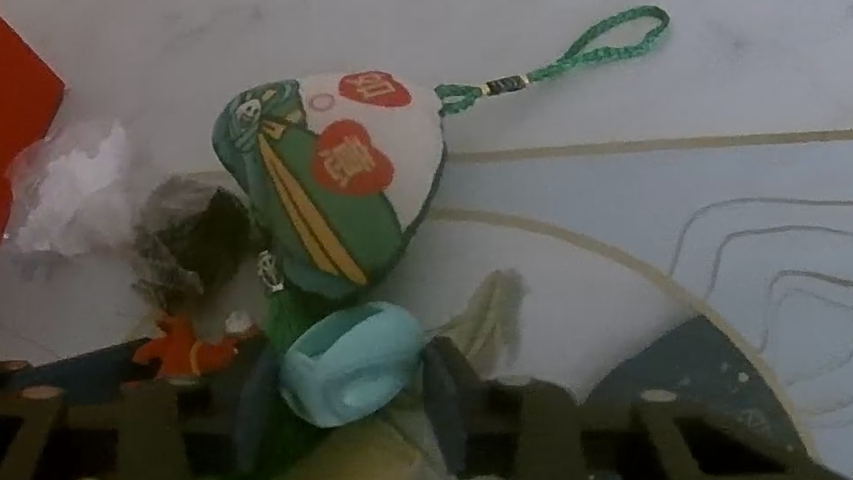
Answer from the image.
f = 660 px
1. 5 cm of clearance, enough for the teal toy near (354,359)? Write 1 for yes and 0 for no.
1
2. Please tell me how long the teal toy near (354,359) is. Answer in centimeters. Digits only.
3.1
